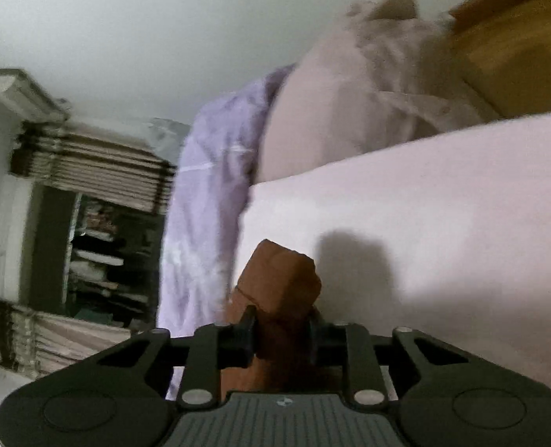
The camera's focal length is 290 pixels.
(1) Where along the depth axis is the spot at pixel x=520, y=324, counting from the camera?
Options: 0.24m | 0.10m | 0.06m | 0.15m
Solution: 0.06m
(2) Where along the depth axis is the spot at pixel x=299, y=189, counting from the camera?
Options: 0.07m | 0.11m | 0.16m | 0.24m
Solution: 0.24m
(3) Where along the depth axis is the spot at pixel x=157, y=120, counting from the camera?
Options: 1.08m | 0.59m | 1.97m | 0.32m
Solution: 1.97m
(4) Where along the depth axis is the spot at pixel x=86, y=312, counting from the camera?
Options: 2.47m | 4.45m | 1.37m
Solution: 2.47m
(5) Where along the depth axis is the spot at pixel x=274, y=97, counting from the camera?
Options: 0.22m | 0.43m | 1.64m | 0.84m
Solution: 0.43m
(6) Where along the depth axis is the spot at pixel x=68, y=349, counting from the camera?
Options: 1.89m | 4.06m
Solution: 1.89m
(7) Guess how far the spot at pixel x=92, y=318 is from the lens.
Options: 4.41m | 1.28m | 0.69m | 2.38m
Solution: 2.38m
